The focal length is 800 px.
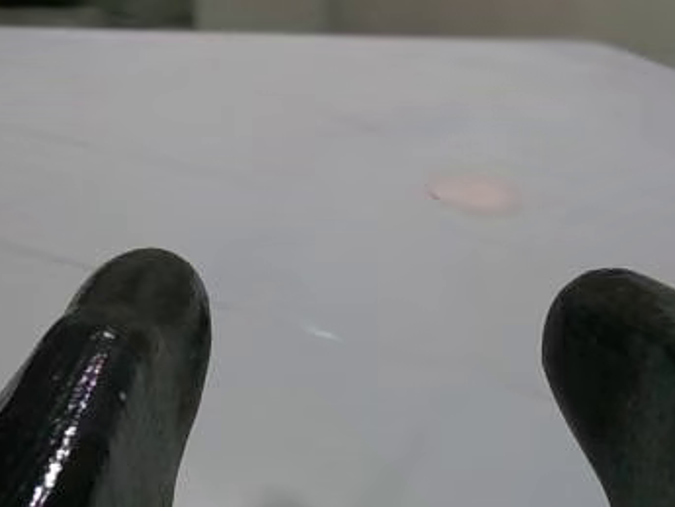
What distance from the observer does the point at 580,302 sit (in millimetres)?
97

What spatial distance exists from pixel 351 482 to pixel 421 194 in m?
0.224

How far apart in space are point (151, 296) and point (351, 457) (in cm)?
16.1

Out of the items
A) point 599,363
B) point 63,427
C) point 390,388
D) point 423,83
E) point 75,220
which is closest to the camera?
point 63,427

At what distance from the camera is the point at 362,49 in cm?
79.2

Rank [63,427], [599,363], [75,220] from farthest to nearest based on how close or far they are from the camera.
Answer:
[75,220] > [599,363] > [63,427]

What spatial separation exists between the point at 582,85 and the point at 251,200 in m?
0.488

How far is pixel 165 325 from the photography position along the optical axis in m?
0.082

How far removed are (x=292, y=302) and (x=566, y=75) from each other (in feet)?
1.823

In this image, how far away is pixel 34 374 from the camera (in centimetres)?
6.8

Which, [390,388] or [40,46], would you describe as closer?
[390,388]

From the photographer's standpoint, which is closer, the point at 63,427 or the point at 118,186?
the point at 63,427

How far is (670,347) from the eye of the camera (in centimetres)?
7.7

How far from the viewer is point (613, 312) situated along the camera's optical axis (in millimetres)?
89

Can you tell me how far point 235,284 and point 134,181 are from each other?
115 millimetres

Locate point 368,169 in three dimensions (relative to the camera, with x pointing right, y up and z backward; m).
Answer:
(0.018, 0.049, -0.449)

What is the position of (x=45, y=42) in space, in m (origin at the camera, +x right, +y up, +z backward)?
(-0.302, 0.219, -0.802)

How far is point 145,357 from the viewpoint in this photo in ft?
0.240

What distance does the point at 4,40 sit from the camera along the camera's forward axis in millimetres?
800

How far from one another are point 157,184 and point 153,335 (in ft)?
1.096

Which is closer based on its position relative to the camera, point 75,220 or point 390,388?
point 390,388

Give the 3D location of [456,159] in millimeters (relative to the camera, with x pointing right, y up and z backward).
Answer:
(72, 58, -478)

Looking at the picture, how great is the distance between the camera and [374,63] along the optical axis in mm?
787
